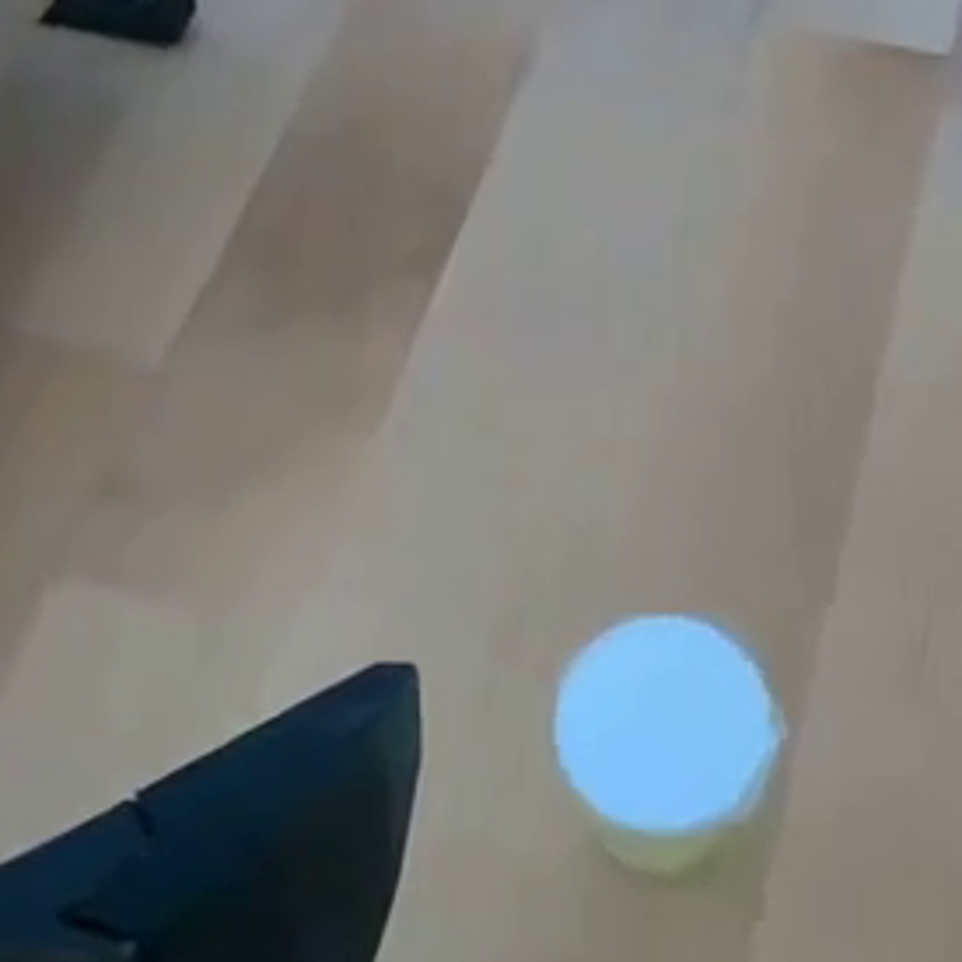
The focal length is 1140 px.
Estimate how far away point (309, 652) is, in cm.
20.5
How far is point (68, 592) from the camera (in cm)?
21.1
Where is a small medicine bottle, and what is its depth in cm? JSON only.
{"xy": [669, 732], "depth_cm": 13.6}
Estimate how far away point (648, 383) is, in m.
0.227
